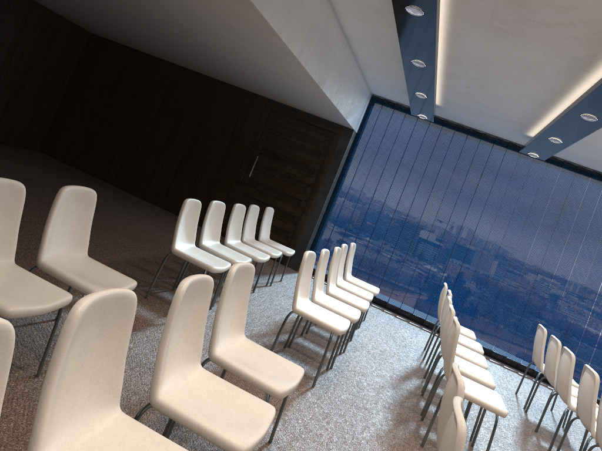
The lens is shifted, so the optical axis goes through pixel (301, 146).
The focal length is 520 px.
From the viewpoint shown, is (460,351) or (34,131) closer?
(460,351)

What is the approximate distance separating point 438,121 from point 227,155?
11.7 ft

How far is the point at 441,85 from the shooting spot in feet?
21.1

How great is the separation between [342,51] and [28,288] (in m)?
4.40

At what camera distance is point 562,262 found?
7538 mm

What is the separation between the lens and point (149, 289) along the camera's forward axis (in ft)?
14.4

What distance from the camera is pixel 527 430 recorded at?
4978mm

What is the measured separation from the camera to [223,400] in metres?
2.21

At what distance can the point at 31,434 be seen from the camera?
1425mm

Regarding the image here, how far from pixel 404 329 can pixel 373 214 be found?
1842 mm

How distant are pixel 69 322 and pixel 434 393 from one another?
352 cm

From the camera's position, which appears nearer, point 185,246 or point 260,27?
point 260,27

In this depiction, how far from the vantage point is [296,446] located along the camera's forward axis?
301 cm

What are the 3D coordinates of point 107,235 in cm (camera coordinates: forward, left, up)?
(585, 220, -102)

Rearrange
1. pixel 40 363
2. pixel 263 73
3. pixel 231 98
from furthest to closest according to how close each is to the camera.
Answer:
1. pixel 231 98
2. pixel 263 73
3. pixel 40 363

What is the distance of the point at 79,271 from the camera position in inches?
120

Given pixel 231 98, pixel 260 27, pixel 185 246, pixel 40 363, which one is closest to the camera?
pixel 40 363

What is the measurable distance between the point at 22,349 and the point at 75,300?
3.06ft

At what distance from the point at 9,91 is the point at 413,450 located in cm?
817

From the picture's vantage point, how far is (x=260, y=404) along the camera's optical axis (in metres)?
2.28

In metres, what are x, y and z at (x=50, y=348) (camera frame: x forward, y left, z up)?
(2.99, 1.45, -1.17)

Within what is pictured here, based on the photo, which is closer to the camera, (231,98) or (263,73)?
(263,73)

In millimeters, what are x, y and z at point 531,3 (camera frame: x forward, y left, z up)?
(3526, -1579, 974)
